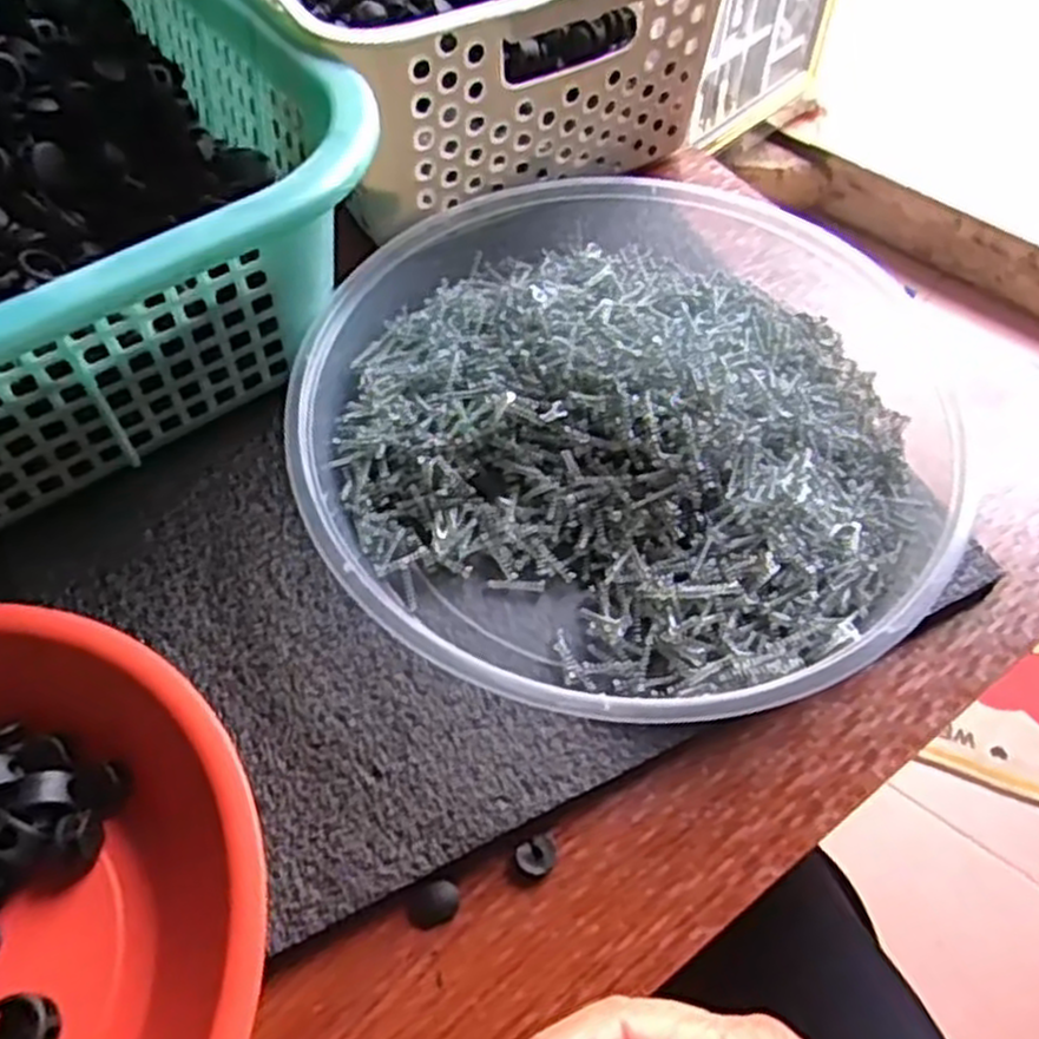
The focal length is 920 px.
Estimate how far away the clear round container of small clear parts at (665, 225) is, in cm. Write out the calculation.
Edges: (286, 450), (970, 450)
Physical size ≈ 25.8 cm
Size in pixels = 970 − 286 = 684 px
Depth = focal length × physical size ÷ size in pixels = 920 × 25.8 ÷ 684 = 34.7 cm
